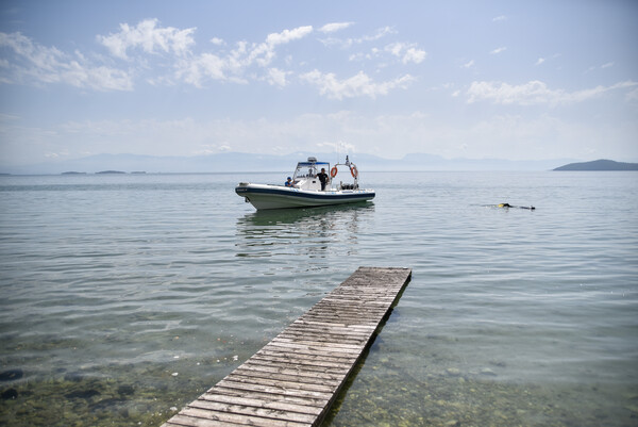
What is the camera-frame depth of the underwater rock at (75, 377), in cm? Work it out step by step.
Edges: (64, 376), (84, 378)
Real size across the view ~ 26.9 cm
Size in the image = sqrt((84 - 64)**2 + (378 - 376)**2) = 20 px
Focal length ~ 420 px
Depth = focal length * real size / size in the image = 420 * 26.9 / 20 = 564.9 cm
